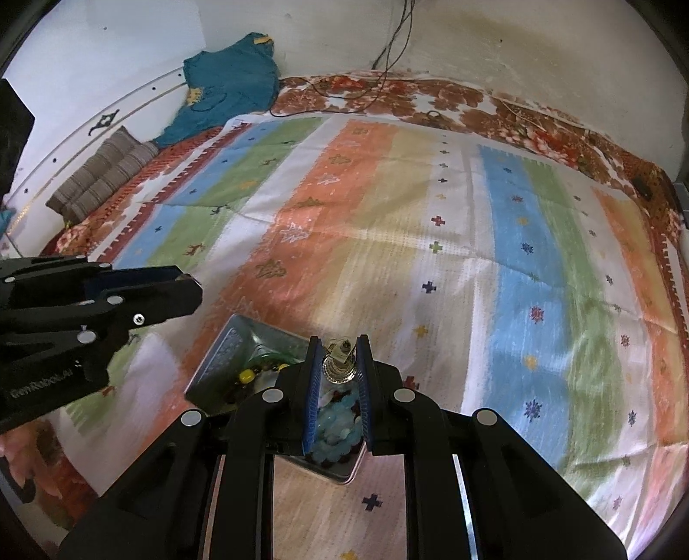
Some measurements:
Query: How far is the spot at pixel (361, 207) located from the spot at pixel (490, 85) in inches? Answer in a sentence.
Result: The distance of the spot at pixel (361, 207) from the spot at pixel (490, 85) is about 29.6 in.
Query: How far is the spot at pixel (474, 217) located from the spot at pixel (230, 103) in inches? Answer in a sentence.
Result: The distance of the spot at pixel (474, 217) from the spot at pixel (230, 103) is about 31.5 in.
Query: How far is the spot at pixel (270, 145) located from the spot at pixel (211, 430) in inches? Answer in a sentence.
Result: The distance of the spot at pixel (270, 145) from the spot at pixel (211, 430) is about 23.6 in.
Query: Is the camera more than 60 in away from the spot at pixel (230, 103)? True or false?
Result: false
